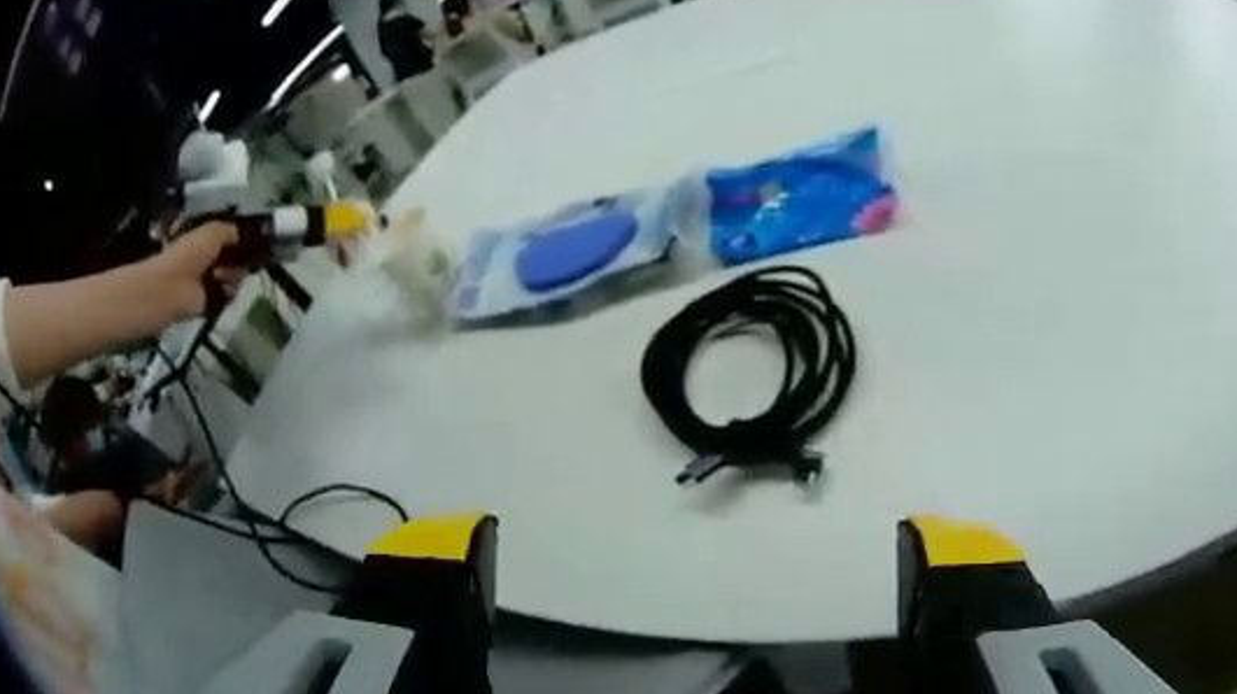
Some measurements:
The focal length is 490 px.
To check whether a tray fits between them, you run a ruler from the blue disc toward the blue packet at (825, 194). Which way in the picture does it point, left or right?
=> Right.
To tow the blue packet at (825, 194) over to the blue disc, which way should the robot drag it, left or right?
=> Left.
